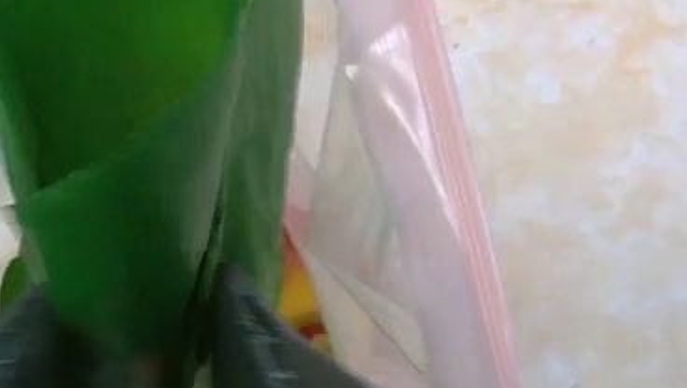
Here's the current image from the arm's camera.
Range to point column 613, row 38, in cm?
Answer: 45 centimeters
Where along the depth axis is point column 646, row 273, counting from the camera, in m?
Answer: 0.41 meters
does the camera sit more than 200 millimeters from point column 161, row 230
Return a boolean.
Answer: false
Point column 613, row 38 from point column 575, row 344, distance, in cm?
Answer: 16 centimeters
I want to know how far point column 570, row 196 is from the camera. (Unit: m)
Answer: 0.42 meters
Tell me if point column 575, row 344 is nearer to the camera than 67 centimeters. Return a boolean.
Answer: true
